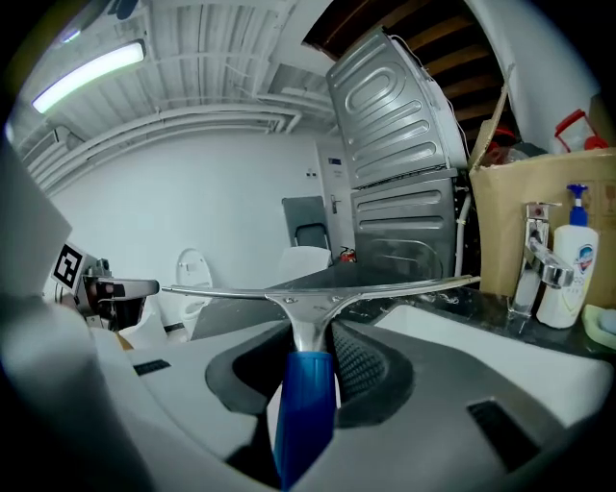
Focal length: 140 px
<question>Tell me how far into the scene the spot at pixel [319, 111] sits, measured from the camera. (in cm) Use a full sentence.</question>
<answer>The depth of the spot at pixel [319, 111] is 181.4 cm.</answer>
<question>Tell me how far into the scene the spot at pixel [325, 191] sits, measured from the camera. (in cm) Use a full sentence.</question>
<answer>The depth of the spot at pixel [325, 191] is 250.4 cm.</answer>
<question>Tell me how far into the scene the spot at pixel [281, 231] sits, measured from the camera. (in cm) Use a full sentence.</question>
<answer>The depth of the spot at pixel [281, 231] is 213.6 cm.</answer>
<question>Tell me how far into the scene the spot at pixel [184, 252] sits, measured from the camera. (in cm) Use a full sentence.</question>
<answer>The depth of the spot at pixel [184, 252] is 147.7 cm.</answer>
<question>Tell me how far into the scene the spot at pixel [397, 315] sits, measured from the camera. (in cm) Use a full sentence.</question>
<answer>The depth of the spot at pixel [397, 315] is 24.0 cm.</answer>
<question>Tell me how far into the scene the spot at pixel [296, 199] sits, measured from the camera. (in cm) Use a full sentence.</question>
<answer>The depth of the spot at pixel [296, 199] is 202.3 cm.</answer>
